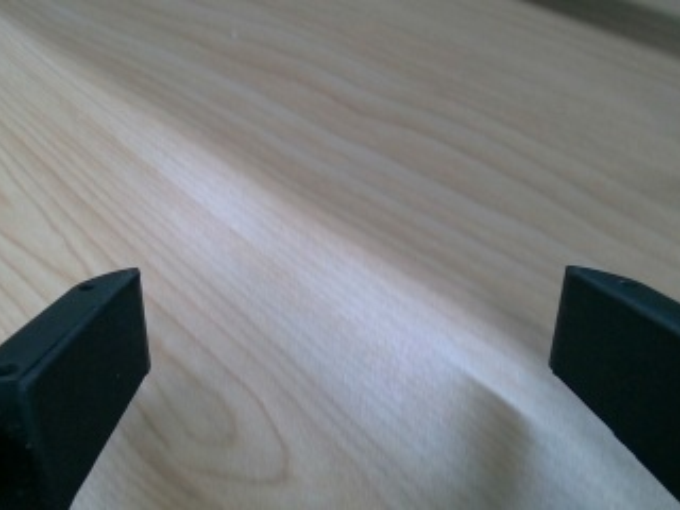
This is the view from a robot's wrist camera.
Q1. Figure out whether the point at 26,349 or the point at 179,360 is nearer the camera. Reply in plain English.
A1. Looks like the point at 26,349.

Q2. How far is the point at 49,32 from me, looking through this camera? Reply in plain English.
A2. Estimated at 10.1 inches.

Q3. Depth-wise, the point at 247,26 or the point at 281,468: which comes first? Reply in plain English.
A3. The point at 281,468, it seems.

Q4. How far is the point at 49,32 away from the point at 26,349? Reply in plain English.
A4. Somewhere around 10.8 inches.

Q5. Tell me which of the point at 96,75 and the point at 674,77 sits nearer to the lens. Reply in plain English.
A5. The point at 96,75 is the nearer one.

